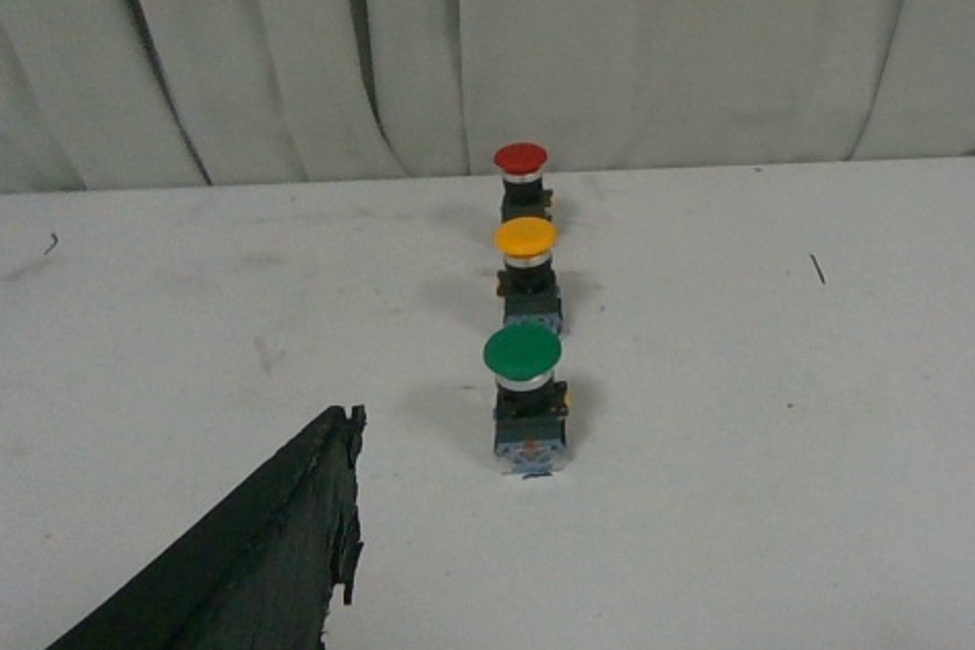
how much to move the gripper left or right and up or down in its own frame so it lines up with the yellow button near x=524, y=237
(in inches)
In the tool frame, pointing the fingers straight at the yellow button near x=524, y=237 calls for a shift of 2.0 inches to the left and 7.1 inches down.
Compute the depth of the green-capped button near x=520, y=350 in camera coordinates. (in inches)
16.1 inches or so.
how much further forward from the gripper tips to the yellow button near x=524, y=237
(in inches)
Roughly 13.5 inches ahead of the tips.
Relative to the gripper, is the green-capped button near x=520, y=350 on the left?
yes
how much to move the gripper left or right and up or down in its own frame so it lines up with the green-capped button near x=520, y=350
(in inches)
You'd move 1.8 inches to the left and 7.5 inches down.
